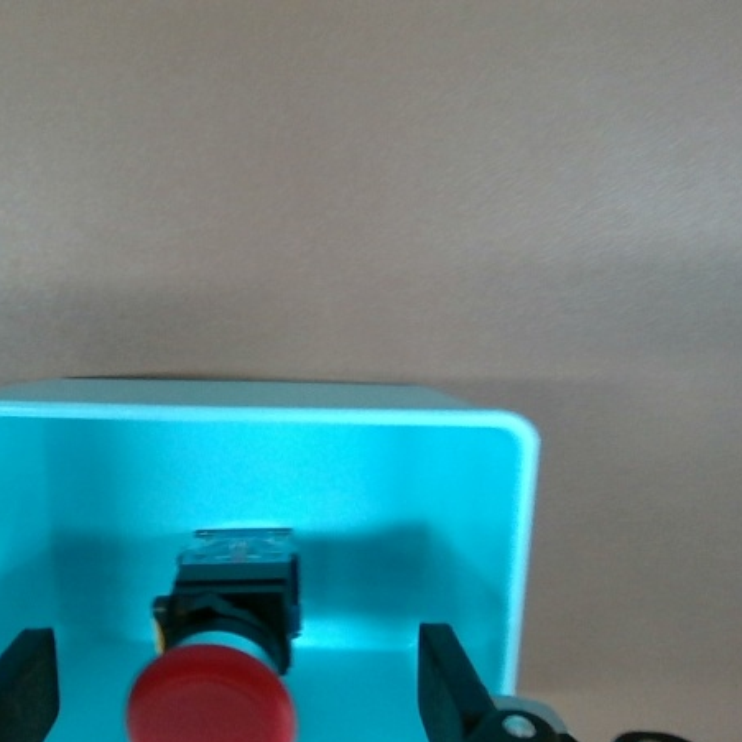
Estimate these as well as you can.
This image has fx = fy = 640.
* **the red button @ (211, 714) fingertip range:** 28 millimeters
